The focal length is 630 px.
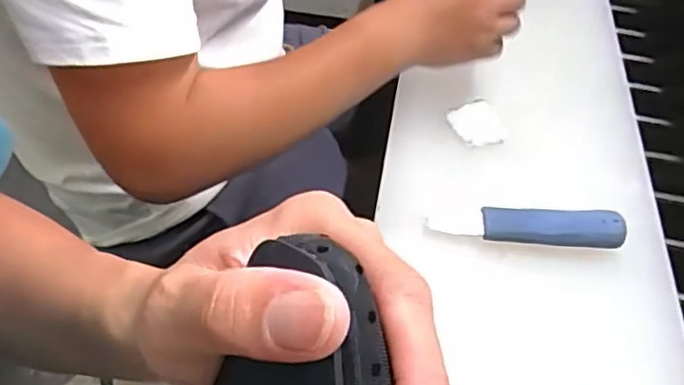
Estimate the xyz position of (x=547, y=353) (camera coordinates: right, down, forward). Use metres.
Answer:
(0.149, 0.117, 0.459)

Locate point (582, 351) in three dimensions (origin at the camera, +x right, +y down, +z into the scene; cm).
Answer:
(17.5, 11.6, 46.0)

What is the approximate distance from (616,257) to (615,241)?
1.4cm

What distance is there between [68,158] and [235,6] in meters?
0.227

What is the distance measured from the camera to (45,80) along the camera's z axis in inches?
21.42

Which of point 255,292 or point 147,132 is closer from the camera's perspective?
point 255,292

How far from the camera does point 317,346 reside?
157 mm

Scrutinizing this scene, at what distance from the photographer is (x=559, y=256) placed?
0.504m

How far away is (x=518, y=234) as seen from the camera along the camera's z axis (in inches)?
19.78

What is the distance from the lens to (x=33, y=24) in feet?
1.290

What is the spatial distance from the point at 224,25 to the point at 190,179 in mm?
202

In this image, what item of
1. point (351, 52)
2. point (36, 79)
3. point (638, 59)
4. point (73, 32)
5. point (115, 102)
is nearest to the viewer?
point (73, 32)

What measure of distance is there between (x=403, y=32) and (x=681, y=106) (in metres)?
0.442

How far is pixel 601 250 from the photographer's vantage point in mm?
507

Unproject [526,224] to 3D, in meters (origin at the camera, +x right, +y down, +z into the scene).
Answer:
(0.148, 0.025, 0.504)

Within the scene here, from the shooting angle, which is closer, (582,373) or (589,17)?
(582,373)

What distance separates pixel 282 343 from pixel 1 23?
18.66 inches

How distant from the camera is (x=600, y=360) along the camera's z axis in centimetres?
45.6

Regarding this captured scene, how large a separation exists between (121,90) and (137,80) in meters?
0.014

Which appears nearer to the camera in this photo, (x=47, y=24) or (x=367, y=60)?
(x=47, y=24)

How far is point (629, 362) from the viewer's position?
1.491 ft

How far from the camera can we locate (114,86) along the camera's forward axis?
0.431 metres

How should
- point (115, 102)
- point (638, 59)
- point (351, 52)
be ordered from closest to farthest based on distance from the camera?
point (115, 102)
point (351, 52)
point (638, 59)
